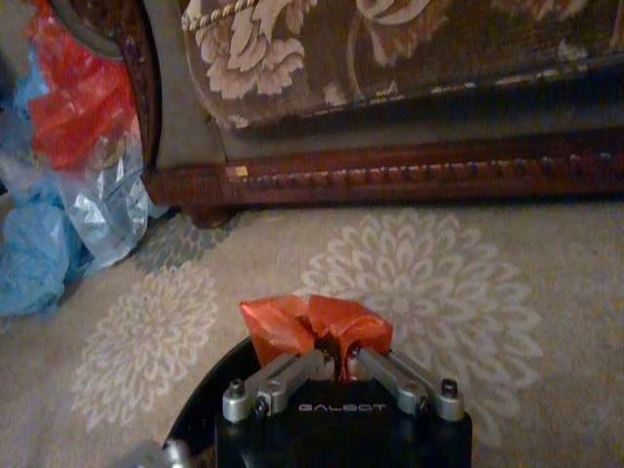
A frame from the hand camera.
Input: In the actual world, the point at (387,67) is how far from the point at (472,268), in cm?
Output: 34.3
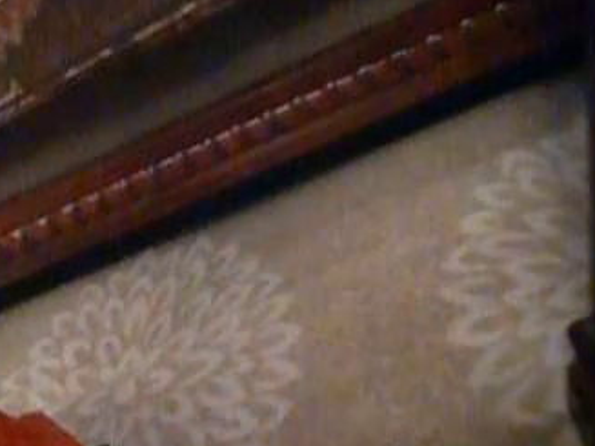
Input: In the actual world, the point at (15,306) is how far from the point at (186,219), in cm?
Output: 30.6
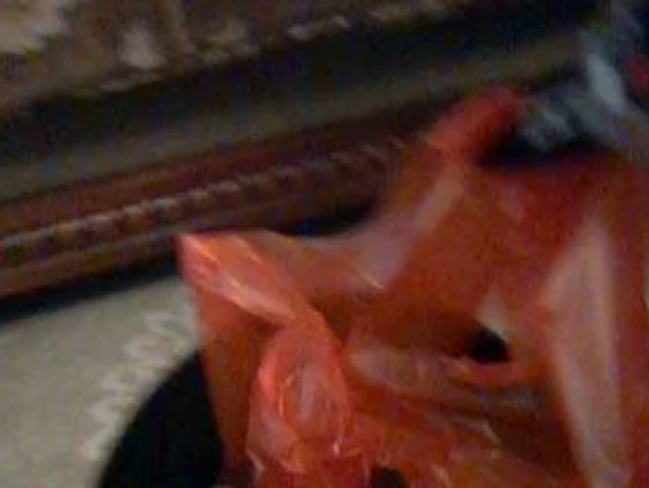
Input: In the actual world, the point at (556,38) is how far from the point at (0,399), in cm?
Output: 79.1
